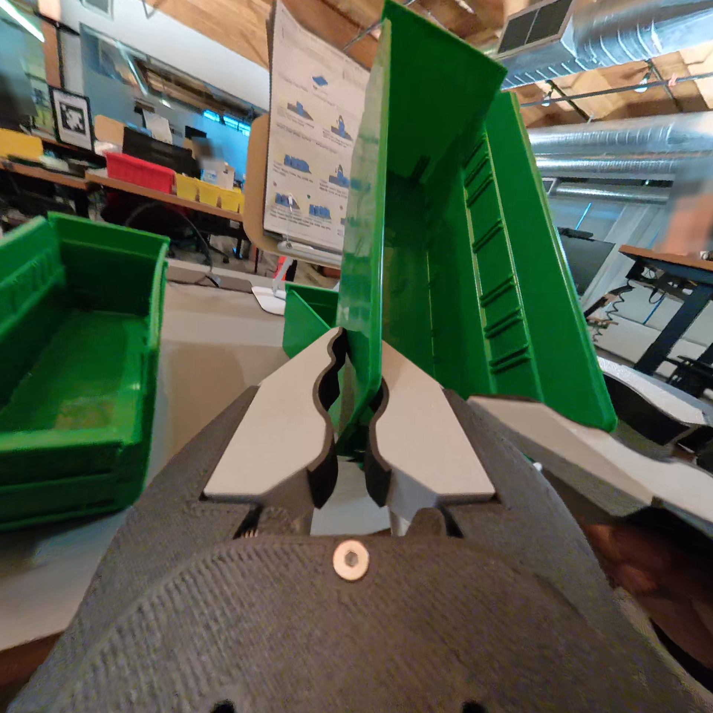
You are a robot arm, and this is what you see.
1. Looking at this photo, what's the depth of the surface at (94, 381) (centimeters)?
The surface at (94, 381) is at a depth of 27.0 centimeters.
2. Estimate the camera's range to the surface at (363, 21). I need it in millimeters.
The surface at (363, 21) appears at a camera distance of 4247 millimeters.
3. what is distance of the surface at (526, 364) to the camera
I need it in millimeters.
The distance between the lens and the surface at (526, 364) is 156 millimeters.
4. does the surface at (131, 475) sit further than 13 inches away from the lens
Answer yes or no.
No.
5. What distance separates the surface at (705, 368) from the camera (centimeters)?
The camera sees the surface at (705, 368) at a depth of 167.7 centimeters.
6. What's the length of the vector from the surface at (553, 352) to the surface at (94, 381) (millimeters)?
The distance of the surface at (553, 352) from the surface at (94, 381) is about 356 millimeters.
